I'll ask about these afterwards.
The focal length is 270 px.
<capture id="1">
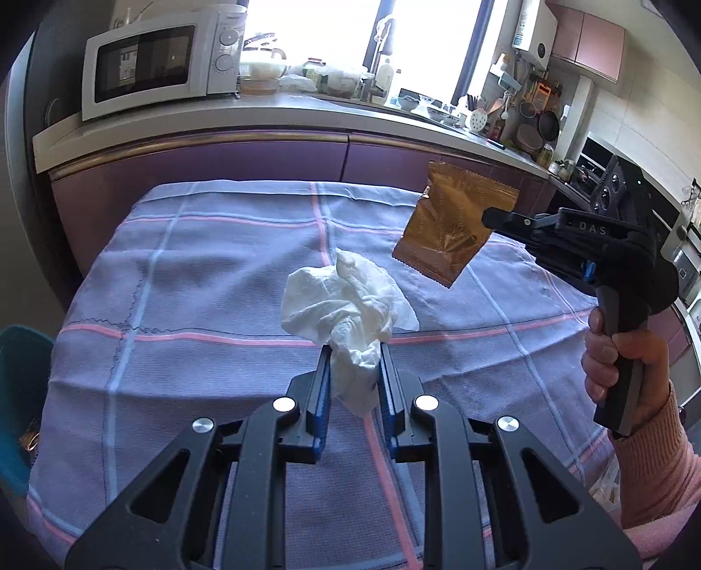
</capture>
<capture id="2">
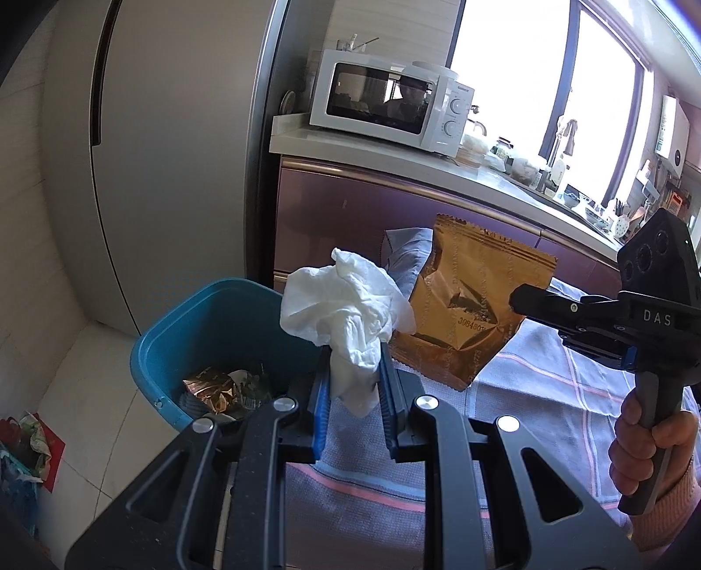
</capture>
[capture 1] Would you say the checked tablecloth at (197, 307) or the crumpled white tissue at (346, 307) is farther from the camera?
The checked tablecloth.
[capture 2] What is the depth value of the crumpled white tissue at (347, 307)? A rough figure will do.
About 5 in.
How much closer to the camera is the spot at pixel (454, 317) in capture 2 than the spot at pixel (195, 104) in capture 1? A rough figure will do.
11 in.
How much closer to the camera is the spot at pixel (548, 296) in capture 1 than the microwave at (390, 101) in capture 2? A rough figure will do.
13 in.
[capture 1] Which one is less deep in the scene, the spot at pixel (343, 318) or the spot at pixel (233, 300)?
The spot at pixel (343, 318).
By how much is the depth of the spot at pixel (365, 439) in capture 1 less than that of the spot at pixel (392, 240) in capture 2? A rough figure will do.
14 in.
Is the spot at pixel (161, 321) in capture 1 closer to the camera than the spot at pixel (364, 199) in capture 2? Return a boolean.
True
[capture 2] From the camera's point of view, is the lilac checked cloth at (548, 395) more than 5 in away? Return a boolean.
True
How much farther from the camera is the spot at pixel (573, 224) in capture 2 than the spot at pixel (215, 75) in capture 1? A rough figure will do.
6 in.
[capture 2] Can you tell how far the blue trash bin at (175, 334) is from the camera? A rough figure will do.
About 11 in.
